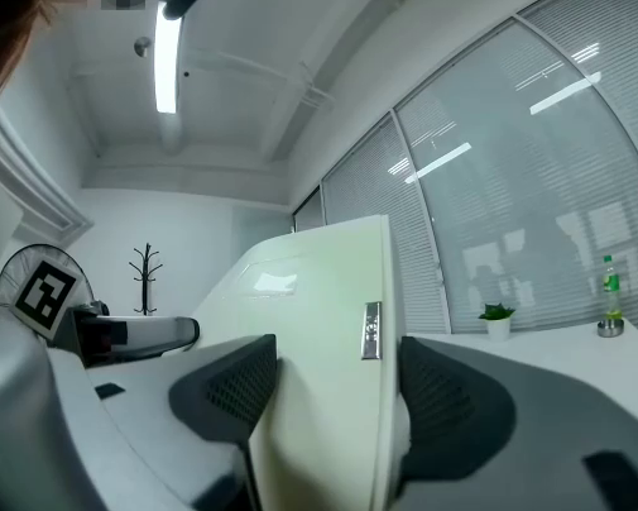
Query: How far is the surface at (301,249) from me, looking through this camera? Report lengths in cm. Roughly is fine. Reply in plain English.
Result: About 17 cm.
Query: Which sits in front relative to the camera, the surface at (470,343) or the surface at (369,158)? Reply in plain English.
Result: Looks like the surface at (470,343).
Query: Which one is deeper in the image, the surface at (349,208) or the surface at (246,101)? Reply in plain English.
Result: The surface at (246,101) is further away.
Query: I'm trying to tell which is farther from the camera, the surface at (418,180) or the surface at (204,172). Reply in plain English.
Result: Probably the surface at (204,172).
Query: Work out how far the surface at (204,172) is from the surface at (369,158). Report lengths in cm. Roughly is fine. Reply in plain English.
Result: 231 cm or so.
